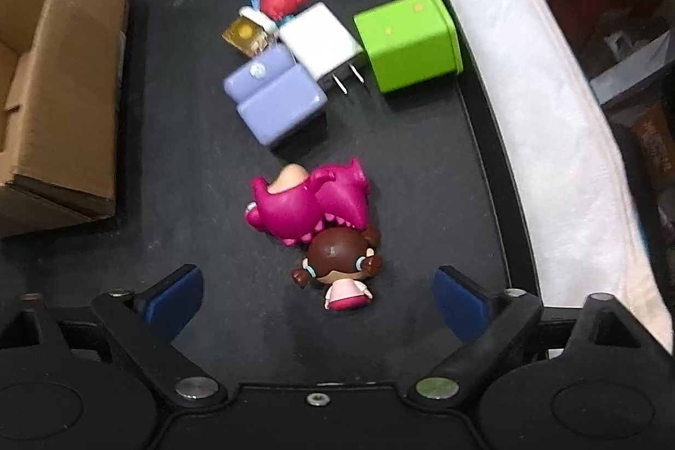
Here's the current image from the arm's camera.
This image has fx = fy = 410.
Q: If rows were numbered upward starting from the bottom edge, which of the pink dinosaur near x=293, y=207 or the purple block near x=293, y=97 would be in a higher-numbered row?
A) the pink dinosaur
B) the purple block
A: B) the purple block
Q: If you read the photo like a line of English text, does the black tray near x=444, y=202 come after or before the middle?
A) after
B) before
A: A) after
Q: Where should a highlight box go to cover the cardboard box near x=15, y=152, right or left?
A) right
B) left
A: B) left
